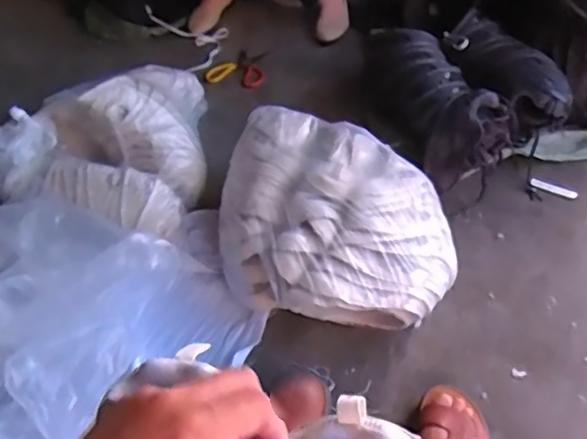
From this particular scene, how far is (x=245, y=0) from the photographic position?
1.60 m

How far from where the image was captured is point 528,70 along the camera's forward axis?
1.08 meters

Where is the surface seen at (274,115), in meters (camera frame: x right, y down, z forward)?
(-0.036, -0.198, 1.120)

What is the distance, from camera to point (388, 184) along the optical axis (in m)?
1.00

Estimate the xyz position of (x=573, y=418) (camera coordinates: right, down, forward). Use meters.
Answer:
(0.412, 0.293, 0.863)

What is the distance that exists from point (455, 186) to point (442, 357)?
348mm

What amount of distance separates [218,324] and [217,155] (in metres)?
0.57

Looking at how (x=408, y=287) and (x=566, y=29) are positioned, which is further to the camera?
(x=566, y=29)

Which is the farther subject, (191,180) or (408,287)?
(191,180)

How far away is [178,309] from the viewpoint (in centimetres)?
105.9

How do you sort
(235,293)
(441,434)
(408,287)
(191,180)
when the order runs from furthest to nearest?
(191,180)
(235,293)
(408,287)
(441,434)

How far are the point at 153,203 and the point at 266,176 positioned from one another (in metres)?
0.22

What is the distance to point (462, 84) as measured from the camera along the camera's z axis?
1.16 meters

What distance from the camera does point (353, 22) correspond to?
60.85 inches

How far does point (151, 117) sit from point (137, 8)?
21.00 inches

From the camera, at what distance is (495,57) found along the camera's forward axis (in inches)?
43.72

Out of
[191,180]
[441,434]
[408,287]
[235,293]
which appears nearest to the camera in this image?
[441,434]

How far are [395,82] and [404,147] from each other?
0.438 ft

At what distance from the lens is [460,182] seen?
113.3cm

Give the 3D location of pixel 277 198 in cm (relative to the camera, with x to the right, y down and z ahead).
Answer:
(-2.7, -3.6, 99.5)

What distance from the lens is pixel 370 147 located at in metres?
1.06

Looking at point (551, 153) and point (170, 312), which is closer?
point (170, 312)

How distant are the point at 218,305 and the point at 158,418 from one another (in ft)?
2.50
